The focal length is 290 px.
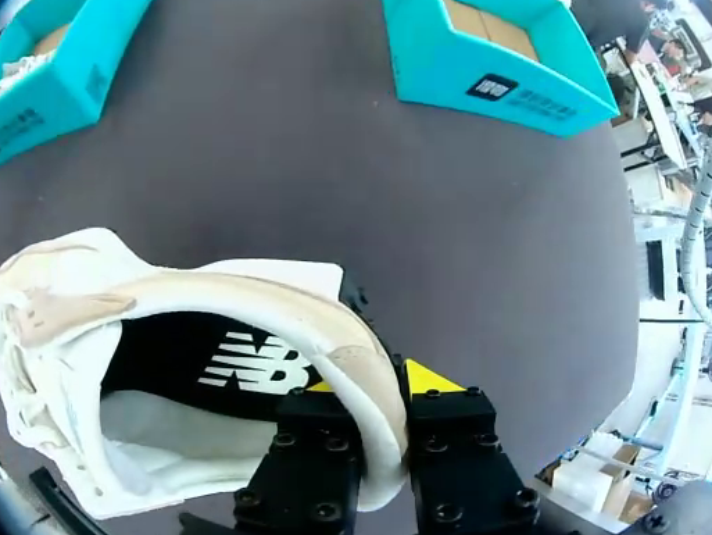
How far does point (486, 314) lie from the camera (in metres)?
0.353

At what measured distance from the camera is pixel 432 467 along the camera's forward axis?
63mm

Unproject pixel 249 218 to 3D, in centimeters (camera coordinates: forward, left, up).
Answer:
(28.6, 11.2, 4.9)

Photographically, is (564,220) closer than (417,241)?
No

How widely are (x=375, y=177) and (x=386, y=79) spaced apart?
0.147m

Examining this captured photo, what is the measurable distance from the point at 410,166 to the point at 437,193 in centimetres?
4.9

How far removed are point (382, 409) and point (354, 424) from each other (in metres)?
0.010

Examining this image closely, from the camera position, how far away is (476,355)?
347 mm

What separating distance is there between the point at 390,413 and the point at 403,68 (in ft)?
1.225

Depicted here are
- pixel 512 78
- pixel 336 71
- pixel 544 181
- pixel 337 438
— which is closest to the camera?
pixel 337 438

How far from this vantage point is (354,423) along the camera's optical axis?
0.078 m

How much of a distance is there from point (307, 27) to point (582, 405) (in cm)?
82.6

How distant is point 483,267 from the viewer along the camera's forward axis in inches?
13.92

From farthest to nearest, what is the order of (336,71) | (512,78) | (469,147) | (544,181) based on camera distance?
1. (544,181)
2. (469,147)
3. (336,71)
4. (512,78)

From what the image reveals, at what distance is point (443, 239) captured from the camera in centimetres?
34.0

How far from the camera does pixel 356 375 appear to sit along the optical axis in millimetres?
77

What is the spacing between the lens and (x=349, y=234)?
312 millimetres

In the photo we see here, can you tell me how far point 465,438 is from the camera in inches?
2.89

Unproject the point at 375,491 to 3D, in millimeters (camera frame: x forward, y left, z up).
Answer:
(79, -4, -77)

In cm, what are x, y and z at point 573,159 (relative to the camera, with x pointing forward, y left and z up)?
(42.4, -42.1, 21.0)

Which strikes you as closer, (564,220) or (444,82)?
(444,82)

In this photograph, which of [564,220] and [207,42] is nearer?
[207,42]

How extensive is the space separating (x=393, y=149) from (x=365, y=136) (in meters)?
0.037
